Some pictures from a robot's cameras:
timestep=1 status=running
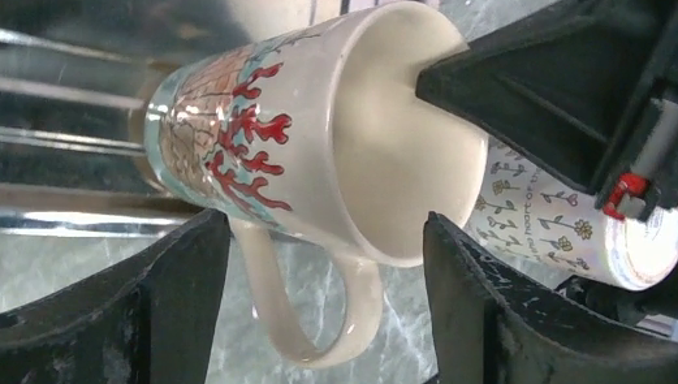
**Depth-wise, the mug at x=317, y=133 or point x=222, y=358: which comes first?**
mug at x=317, y=133

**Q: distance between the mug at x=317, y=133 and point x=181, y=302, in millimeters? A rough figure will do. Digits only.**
72

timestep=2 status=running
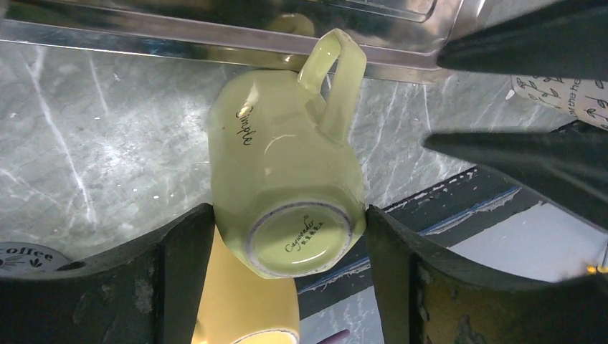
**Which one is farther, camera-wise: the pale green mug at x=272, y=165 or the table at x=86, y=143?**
table

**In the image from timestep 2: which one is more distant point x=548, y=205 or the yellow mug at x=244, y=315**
point x=548, y=205

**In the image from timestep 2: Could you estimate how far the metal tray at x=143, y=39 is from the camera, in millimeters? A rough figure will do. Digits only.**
168

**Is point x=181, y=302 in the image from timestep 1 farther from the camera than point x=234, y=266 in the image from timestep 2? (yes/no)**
No.

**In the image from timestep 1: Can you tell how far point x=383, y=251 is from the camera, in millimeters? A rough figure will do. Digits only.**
188

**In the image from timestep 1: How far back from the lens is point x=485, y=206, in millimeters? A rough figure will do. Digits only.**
400

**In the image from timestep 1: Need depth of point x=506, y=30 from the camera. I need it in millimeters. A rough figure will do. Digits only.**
202

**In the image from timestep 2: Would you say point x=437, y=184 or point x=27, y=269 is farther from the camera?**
point x=437, y=184

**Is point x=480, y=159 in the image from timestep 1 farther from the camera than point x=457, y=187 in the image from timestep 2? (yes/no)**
No.

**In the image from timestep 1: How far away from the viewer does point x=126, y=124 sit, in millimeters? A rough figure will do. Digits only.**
281

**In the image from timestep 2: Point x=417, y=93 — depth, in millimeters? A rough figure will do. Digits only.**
255

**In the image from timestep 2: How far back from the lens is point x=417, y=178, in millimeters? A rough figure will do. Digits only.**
312

